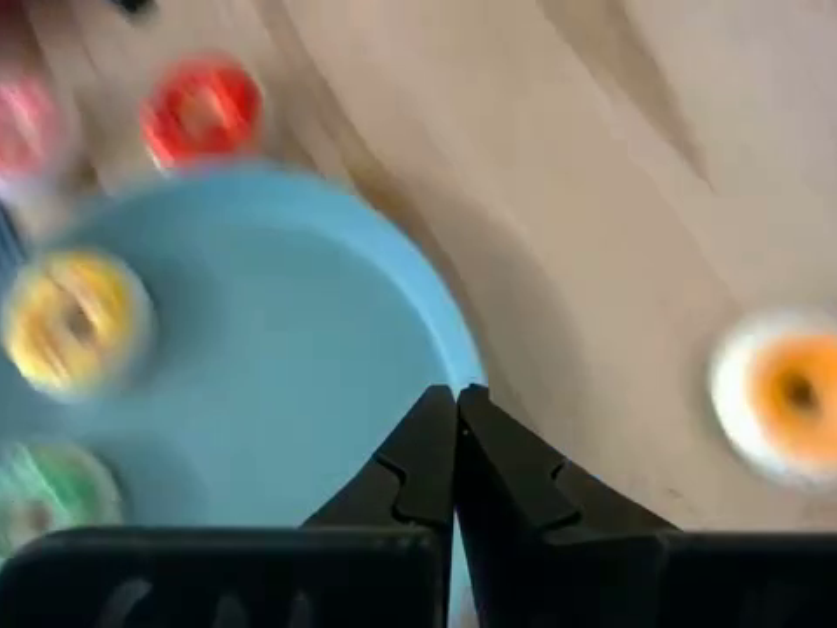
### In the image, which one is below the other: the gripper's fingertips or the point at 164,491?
the point at 164,491

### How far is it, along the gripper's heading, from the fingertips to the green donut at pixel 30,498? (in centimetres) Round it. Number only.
6

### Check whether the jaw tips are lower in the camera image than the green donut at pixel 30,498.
no

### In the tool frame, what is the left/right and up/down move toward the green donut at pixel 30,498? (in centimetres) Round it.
14 to the left, then 6 down

